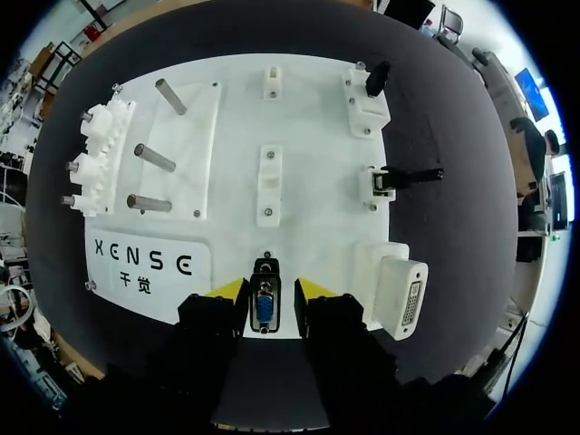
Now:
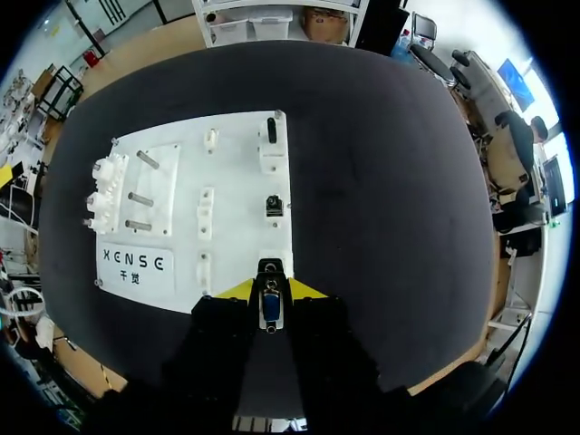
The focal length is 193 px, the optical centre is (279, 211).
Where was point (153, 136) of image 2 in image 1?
[176, 75]
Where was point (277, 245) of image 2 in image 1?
[373, 236]
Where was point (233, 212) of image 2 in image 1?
[314, 186]
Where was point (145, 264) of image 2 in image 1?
[160, 264]
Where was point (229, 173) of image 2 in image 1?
[305, 128]
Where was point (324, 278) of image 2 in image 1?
hidden
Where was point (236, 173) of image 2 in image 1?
[316, 130]
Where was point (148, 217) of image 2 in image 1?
[166, 190]
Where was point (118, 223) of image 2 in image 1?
[115, 200]
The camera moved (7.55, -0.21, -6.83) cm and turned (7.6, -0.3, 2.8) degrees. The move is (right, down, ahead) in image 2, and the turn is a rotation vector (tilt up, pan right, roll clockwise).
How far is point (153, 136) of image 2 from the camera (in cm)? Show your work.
Match in image 1: (176, 75)
Lens distortion: too large to triangulate
Estimated depth ~ 22.4 cm
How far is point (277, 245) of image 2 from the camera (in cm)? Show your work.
Match in image 1: (373, 236)
Lens distortion: too large to triangulate
Estimated depth ~ 20.0 cm
